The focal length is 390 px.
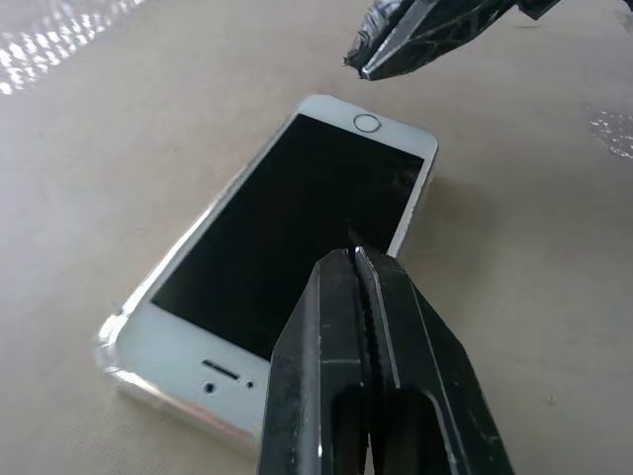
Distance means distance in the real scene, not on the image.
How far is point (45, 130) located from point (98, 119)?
19 mm

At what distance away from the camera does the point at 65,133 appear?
0.15 metres

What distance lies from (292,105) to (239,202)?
0.231 feet

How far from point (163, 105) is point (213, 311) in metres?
0.10

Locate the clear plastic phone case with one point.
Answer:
(117,348)

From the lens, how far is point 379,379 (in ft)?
0.19

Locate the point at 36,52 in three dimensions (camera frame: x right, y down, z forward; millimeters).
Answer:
(-127, -83, 175)

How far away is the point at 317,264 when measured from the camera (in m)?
0.09

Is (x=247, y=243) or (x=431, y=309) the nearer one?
(x=431, y=309)

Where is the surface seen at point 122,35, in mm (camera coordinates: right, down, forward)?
(-97, -100, 192)

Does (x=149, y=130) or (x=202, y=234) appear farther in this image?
(x=149, y=130)

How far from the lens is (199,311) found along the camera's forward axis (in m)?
0.10

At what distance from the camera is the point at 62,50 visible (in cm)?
17.8

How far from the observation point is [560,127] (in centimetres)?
19.2

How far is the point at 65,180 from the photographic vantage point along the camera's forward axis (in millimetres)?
134

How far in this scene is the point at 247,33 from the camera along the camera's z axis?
0.21m

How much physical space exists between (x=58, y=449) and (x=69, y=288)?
42 mm

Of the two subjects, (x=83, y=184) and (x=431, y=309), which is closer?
(x=431, y=309)
